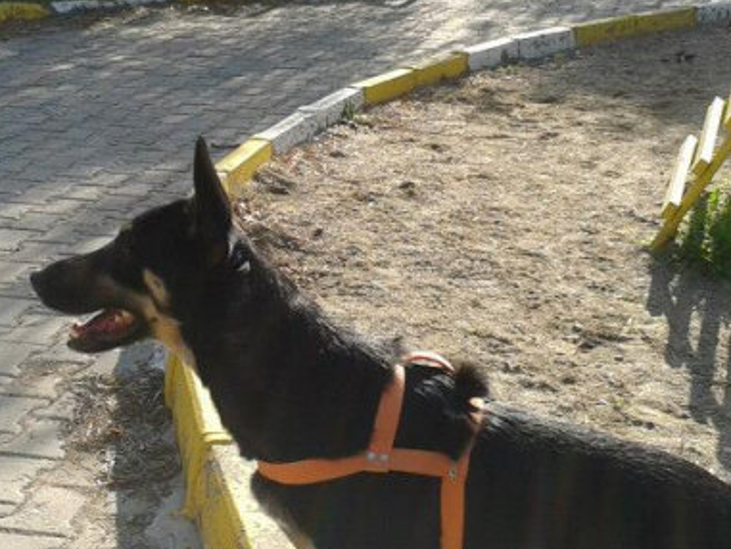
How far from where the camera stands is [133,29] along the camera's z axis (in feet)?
43.9

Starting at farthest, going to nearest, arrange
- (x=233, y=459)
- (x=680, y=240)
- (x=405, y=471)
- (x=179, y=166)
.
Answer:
(x=179, y=166)
(x=680, y=240)
(x=233, y=459)
(x=405, y=471)

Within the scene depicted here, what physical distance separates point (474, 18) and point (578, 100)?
441 centimetres

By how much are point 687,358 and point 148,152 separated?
4281mm

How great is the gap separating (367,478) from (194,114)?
7.29 m

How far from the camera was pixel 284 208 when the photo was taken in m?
7.25

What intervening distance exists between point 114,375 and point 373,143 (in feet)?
12.9

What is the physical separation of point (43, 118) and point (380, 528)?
738cm

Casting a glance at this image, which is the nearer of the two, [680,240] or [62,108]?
[680,240]

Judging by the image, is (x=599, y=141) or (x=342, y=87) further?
(x=342, y=87)

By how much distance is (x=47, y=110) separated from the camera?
9.81 meters

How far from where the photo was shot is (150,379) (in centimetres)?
535

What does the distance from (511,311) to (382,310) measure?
0.58 metres

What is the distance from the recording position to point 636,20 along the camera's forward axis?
13.4 m

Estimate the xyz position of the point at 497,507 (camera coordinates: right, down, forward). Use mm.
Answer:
(269, 475, 2747)

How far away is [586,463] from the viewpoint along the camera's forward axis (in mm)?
2710

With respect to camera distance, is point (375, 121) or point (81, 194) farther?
point (375, 121)

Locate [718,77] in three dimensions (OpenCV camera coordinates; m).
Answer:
(2.92, -1.63, 11.25)

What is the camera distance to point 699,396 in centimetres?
515

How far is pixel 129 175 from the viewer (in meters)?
8.08

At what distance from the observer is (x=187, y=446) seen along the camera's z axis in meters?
4.57

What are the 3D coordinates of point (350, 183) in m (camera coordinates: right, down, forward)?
(-0.09, -0.54, 7.91)

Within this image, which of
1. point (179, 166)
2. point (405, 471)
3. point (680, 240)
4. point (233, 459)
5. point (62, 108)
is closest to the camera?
point (405, 471)
